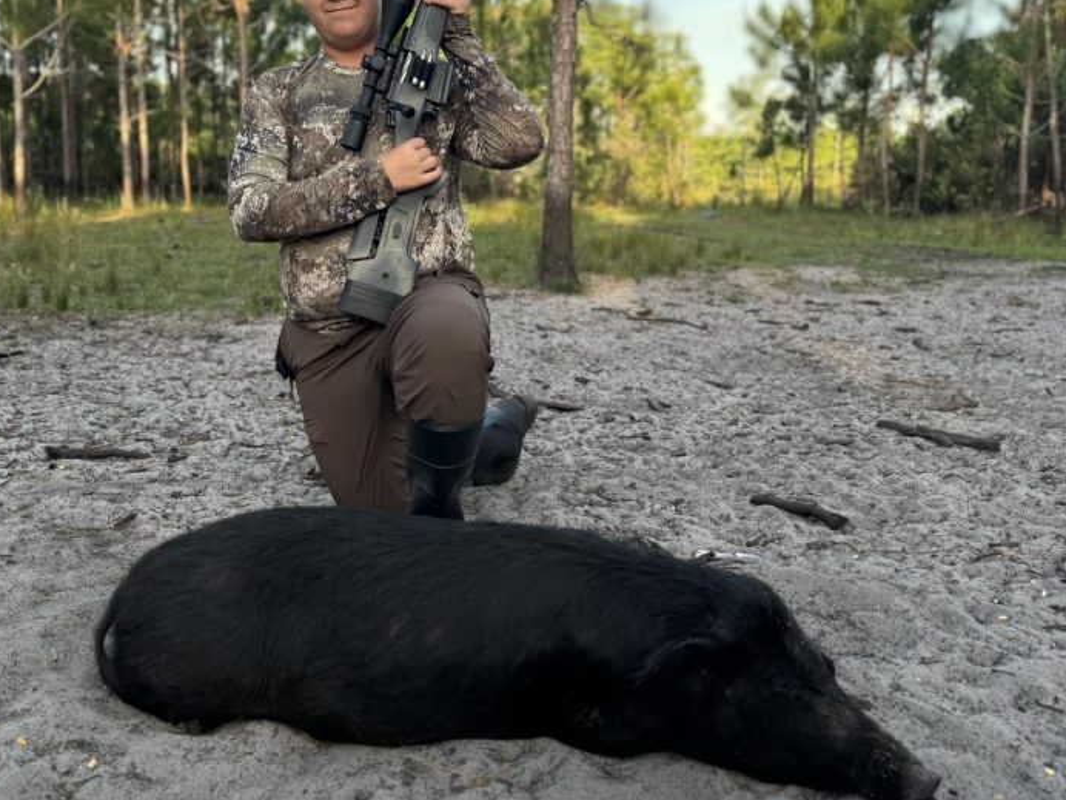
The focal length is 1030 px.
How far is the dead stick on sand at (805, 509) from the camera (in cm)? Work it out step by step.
Endpoints: (753, 494), (850, 525)
Actual size ≈ 38.3 cm
Size in pixels = √((850 - 753)² + (525 - 494)²) = 102 px
Depth = focal length × actual size / size in pixels = 1030 × 38.3 / 102 = 386.8 cm
